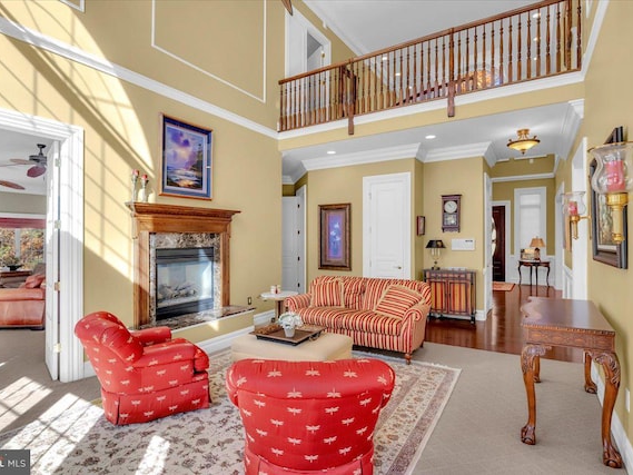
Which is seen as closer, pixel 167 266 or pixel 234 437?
pixel 234 437

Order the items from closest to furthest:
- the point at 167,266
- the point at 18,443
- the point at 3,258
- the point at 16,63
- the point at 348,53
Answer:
the point at 18,443 → the point at 16,63 → the point at 167,266 → the point at 348,53 → the point at 3,258

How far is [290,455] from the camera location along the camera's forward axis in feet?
5.62

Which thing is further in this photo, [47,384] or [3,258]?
[3,258]

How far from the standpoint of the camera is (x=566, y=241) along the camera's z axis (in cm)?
503

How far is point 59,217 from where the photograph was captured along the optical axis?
355cm

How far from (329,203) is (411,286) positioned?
10.2 ft

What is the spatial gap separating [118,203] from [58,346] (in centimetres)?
158

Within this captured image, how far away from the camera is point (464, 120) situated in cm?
496

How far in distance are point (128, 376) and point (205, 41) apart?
14.6 feet

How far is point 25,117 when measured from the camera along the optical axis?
3190mm

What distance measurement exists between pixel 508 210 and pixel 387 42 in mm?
5784

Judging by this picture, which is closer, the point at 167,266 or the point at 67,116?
the point at 67,116

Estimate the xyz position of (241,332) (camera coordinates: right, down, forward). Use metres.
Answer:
(-1.08, 1.36, 5.13)

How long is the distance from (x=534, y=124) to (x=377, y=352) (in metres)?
3.91

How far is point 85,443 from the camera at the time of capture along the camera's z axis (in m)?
2.47

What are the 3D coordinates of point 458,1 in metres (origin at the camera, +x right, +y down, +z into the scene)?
(2.68, -4.45, 6.81)

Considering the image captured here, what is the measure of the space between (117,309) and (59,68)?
2.52 m

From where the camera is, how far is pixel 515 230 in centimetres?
1038

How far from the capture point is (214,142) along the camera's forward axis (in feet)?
16.8

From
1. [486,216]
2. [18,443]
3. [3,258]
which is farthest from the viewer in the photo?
[3,258]

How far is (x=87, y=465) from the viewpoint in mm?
2224

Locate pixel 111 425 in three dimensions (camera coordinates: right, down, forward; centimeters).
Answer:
(-157, 144, 271)
